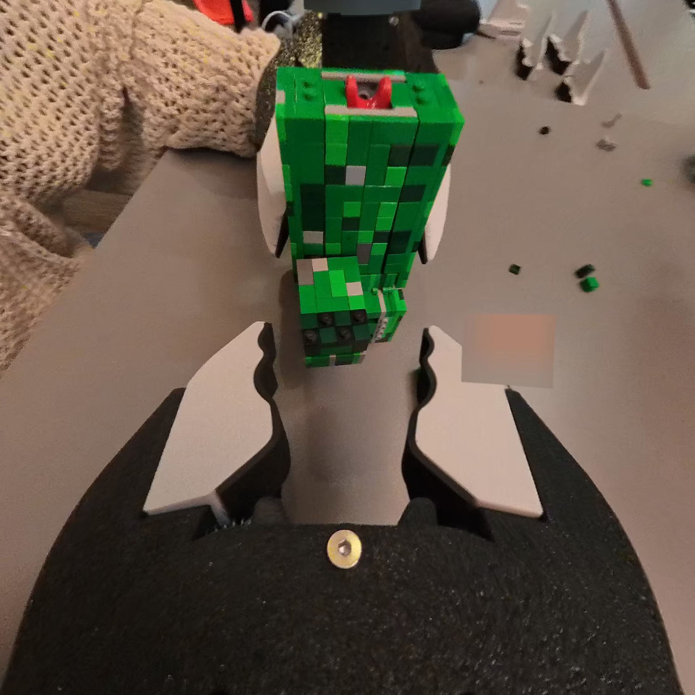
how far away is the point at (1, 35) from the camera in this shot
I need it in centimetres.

21.1 cm from the camera.

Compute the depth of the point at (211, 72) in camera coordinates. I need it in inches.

Around 9.3 in.

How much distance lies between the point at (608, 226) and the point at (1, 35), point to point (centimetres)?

Best guess: 53.2 cm.

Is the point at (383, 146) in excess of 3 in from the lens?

Yes.

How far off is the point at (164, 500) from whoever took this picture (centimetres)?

Around 6.0 cm.

